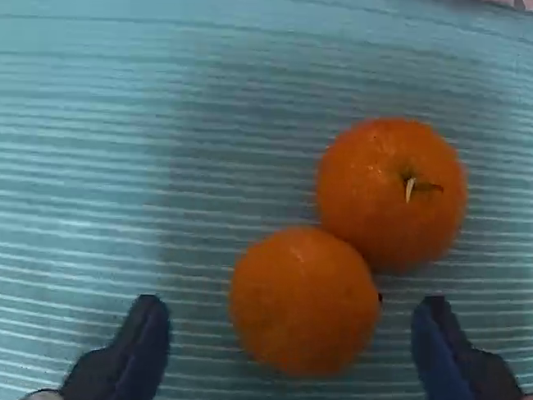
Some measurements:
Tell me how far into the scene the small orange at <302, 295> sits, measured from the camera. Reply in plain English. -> The distance between the lens and the small orange at <302, 295> is 0.116 m.
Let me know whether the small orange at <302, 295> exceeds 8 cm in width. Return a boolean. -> false
